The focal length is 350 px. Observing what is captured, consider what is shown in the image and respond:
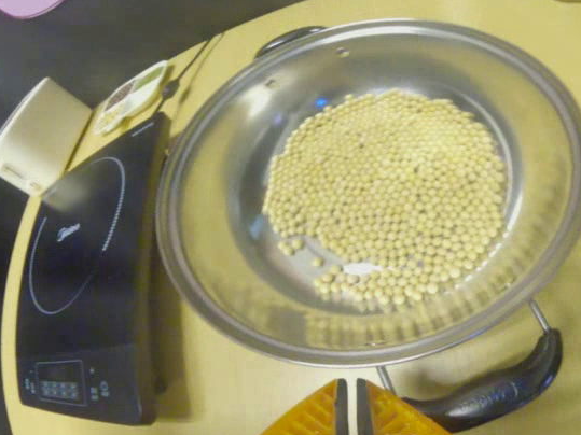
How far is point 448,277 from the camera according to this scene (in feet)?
0.628

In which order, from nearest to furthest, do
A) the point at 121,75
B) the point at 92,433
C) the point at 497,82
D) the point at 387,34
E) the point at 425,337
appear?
the point at 425,337 < the point at 497,82 < the point at 387,34 < the point at 92,433 < the point at 121,75

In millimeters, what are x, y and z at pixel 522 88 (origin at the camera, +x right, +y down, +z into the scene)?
(149, -104, 179)

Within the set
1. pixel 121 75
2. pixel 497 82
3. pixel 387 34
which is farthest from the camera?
pixel 121 75

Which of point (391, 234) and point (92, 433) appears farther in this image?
point (92, 433)

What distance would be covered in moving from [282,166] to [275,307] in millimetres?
137

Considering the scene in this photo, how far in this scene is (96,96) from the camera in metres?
0.630

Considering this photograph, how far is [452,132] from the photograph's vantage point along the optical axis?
237 millimetres

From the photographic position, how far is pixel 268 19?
527 millimetres

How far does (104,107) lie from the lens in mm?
633

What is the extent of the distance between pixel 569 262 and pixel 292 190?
213 millimetres

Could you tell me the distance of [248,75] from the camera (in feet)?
0.908

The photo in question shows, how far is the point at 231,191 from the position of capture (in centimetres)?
27.8

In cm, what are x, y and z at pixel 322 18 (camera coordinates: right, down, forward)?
(3.3, -34.9, 45.0)

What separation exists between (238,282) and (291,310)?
0.139ft

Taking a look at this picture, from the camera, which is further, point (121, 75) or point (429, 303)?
point (121, 75)

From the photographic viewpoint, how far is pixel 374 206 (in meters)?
0.238

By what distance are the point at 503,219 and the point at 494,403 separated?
130 millimetres

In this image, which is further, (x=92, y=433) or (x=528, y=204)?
(x=92, y=433)

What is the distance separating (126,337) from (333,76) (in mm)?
301

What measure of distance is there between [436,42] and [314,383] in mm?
302

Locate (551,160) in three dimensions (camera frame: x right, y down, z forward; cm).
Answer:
(15.5, -4.4, 16.4)

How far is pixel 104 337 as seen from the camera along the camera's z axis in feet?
0.815
